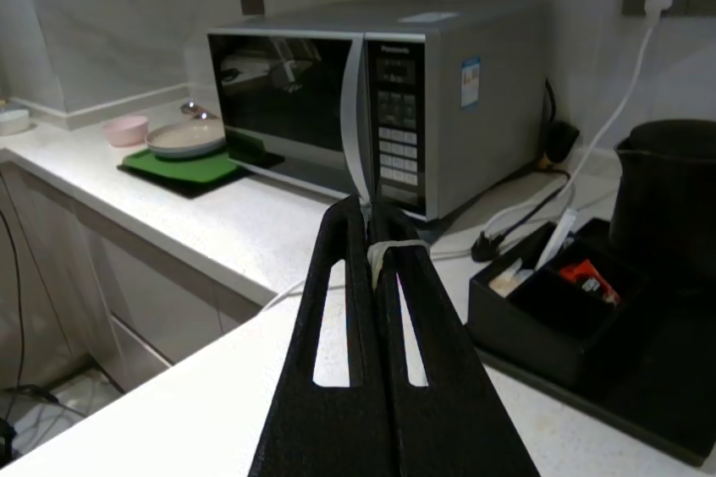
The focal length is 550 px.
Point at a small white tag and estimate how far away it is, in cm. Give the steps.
Pixel: (472, 65)
Endpoints: (470, 106), (471, 58)
Apparent span = sqrt((471 - 470)^2 + (106 - 58)^2) = 48 px
True span ≈ 6.3 cm
Depth = focal length * true span / apparent span = 550 * 6.3 / 48 = 72.2 cm
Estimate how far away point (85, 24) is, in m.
1.46
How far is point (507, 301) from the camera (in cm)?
52.2
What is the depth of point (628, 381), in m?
0.52
